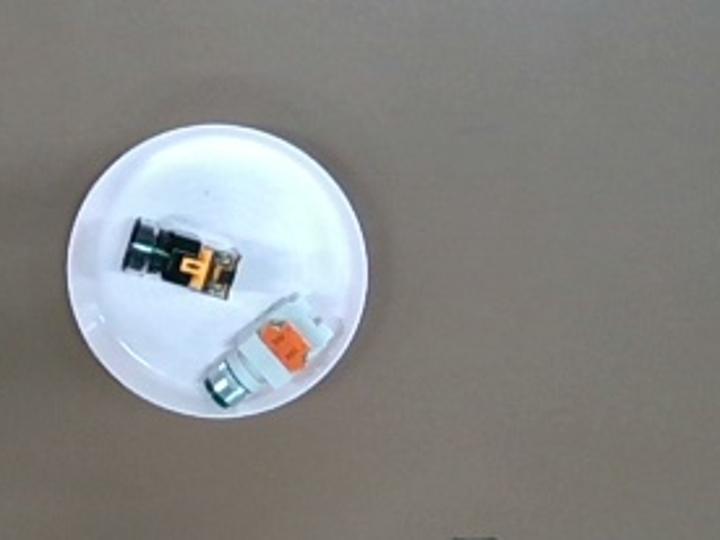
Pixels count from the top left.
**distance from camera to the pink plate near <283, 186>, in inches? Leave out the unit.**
24.4

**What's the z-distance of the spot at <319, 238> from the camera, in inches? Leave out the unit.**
24.8

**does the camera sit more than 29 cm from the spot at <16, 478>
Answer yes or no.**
Yes.

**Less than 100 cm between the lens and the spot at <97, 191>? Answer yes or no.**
Yes.

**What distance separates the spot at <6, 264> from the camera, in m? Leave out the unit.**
0.622

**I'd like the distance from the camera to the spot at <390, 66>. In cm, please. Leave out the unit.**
61.1

